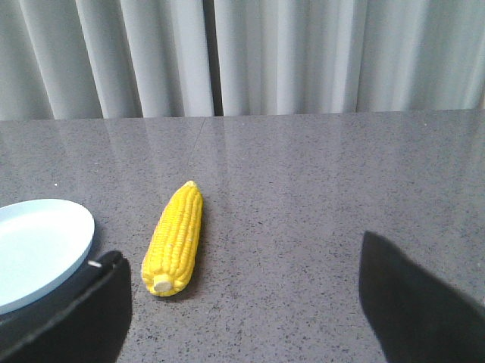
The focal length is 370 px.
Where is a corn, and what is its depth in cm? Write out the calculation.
Position in the image: (175, 238)
Edge pixels: (154, 231), (198, 246)
Apparent span = √((198 − 154)² + (246 − 231)²) = 46 px
True span ≈ 4.9 cm
Depth = focal length × true span ÷ apparent span = 370 × 4.9 ÷ 46 = 39.4 cm
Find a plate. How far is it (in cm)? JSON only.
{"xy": [42, 245], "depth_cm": 44.6}
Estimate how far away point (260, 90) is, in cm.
78.3
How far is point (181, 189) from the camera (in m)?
0.473
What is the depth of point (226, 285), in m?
0.382
